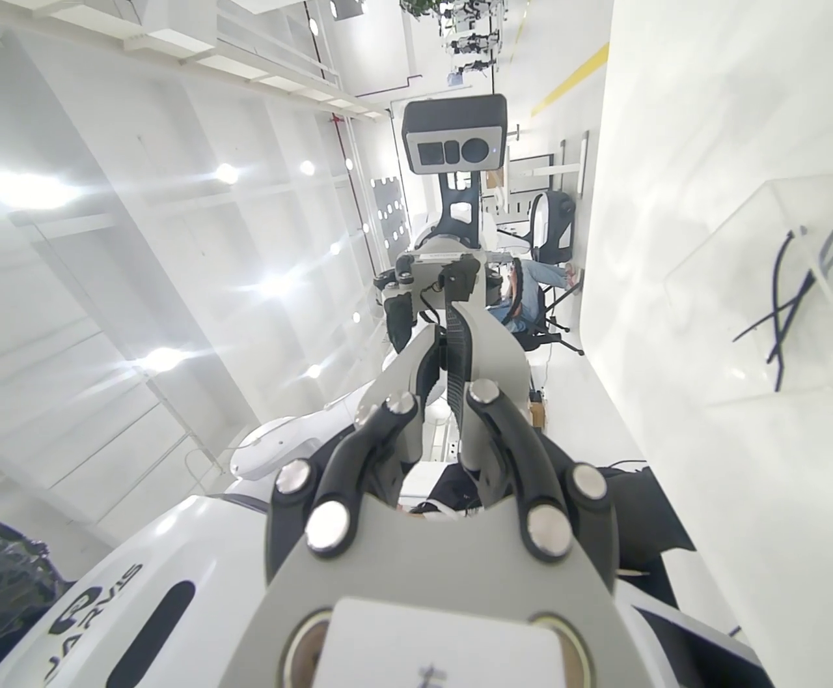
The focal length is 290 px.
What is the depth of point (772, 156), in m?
0.163
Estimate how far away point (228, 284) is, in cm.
373.2
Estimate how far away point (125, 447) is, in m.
3.050
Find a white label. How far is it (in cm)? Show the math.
Position in the image: (377, 644)
Opposite edges: (325, 643), (559, 643)
Apparent size = 559 - 325 = 234 px
True size: about 3.5 cm
Depth = focal length * true size / apparent size = 290 * 3.5 / 234 = 4.3 cm
